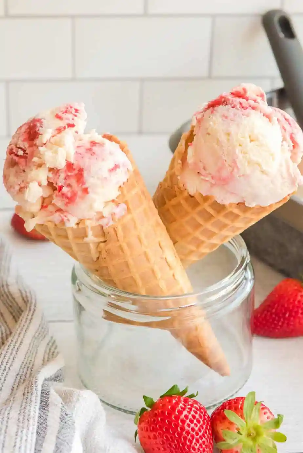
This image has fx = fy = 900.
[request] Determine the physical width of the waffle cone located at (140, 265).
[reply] 4.7 cm
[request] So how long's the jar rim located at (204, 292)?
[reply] 8.3 cm
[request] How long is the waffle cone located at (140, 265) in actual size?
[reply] 13.0 cm
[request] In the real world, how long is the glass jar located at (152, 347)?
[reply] 9.5 cm
